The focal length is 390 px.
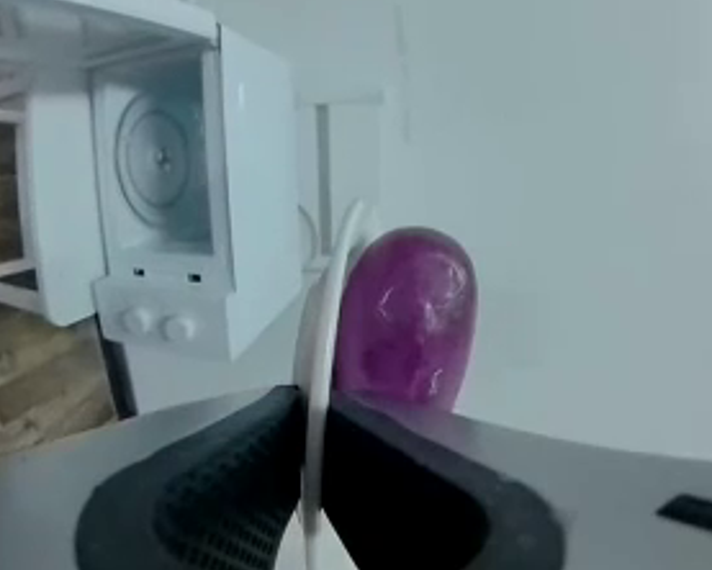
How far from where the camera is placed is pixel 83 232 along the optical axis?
49.1 cm

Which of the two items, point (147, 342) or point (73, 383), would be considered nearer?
point (147, 342)

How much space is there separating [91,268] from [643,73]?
1055mm

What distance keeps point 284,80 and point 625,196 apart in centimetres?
70.1

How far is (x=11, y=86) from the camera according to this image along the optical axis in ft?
1.238

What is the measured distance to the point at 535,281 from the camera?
0.779 meters

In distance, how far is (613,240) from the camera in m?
0.728

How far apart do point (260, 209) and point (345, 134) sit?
0.270 meters

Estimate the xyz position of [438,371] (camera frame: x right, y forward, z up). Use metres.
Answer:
(0.027, 0.129, -0.028)

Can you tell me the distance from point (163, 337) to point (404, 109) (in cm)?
58.9

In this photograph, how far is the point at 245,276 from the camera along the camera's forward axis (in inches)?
20.50

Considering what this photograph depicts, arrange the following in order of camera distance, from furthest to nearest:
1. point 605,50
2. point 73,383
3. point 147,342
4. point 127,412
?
point 127,412
point 73,383
point 605,50
point 147,342

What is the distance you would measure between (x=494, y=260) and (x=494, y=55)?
0.404 m

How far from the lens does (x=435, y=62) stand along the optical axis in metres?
0.663

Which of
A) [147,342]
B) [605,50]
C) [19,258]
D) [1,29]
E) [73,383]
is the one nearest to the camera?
[1,29]

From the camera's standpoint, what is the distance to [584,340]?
0.806m

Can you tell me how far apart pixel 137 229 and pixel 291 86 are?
1.268 ft

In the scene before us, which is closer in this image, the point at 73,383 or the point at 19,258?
the point at 19,258

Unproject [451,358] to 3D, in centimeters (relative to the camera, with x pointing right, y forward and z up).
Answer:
(3.1, 12.9, -2.4)

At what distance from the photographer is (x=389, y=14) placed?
25.17 inches

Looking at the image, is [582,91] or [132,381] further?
[132,381]

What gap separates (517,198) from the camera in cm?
73.0

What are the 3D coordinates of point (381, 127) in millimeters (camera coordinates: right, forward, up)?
(56, 716, 306)
